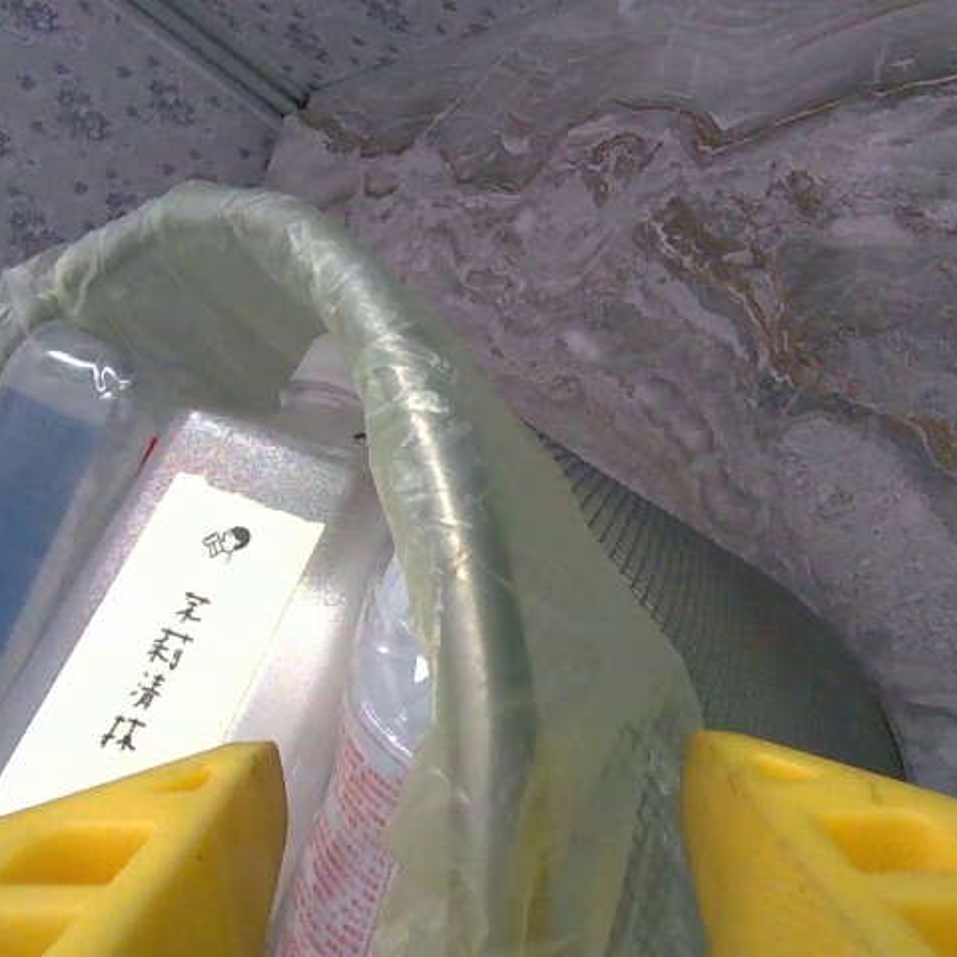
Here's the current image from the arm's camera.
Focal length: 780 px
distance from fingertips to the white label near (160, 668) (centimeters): 7.3
